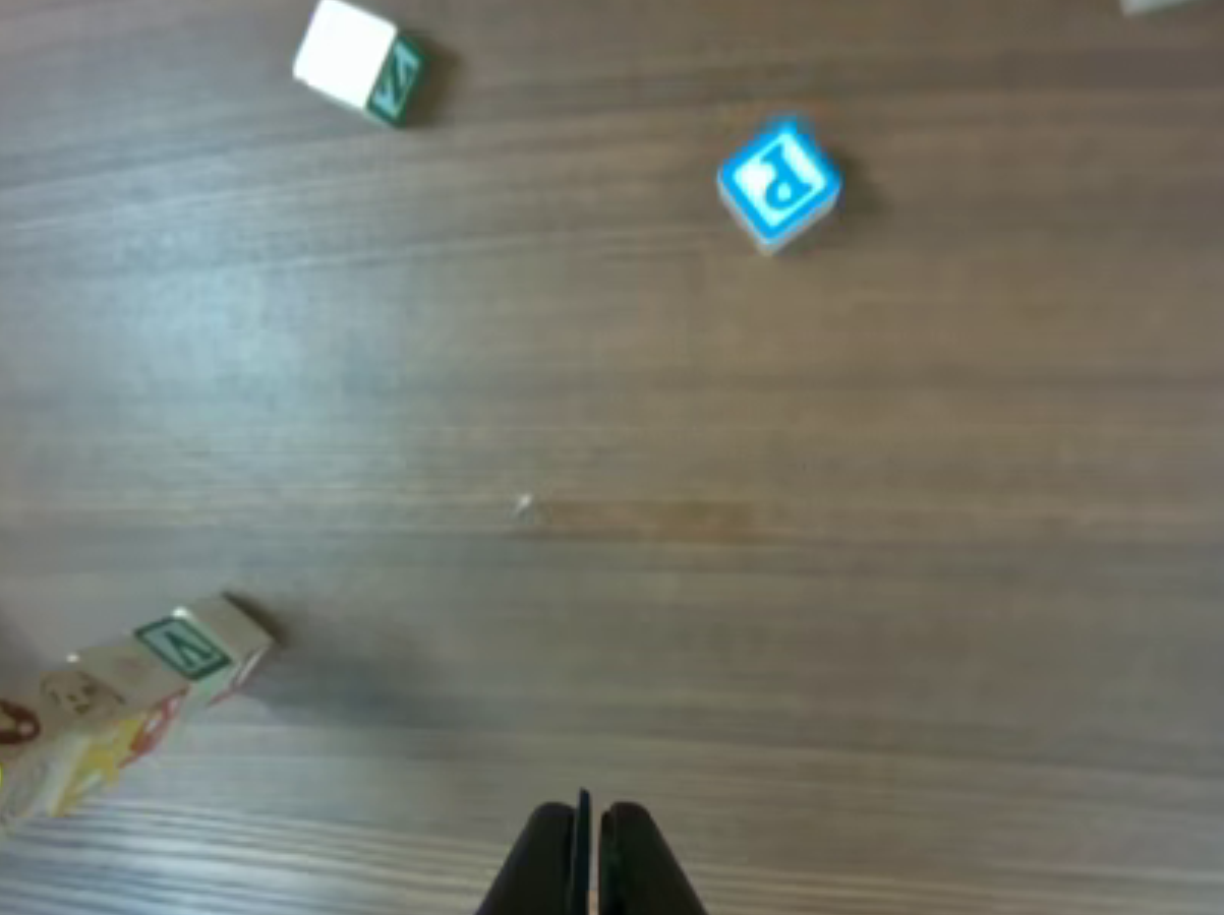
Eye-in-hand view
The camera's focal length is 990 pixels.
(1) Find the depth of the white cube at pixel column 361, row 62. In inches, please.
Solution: It's about 13.5 in away.
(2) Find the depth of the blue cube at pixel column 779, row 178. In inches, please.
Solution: It's about 12.7 in away.
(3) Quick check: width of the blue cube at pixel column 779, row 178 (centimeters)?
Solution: Roughly 3.3 cm.
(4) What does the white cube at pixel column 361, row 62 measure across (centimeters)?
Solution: About 4.0 cm across.
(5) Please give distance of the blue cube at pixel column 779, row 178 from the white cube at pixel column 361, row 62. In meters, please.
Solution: Roughly 0.150 m in a straight line.
